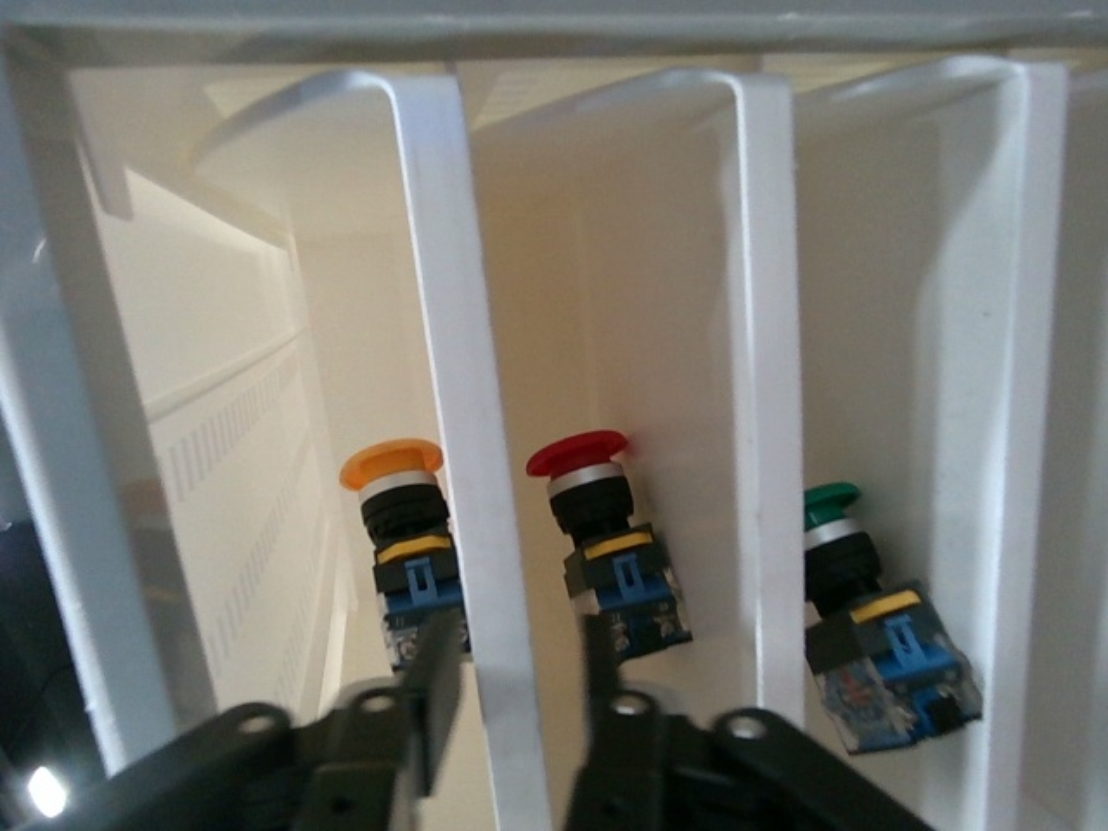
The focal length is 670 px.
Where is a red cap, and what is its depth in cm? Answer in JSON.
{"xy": [579, 450], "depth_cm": 24.5}
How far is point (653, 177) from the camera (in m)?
0.18
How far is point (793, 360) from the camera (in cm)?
14.5
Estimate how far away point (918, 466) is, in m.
0.20
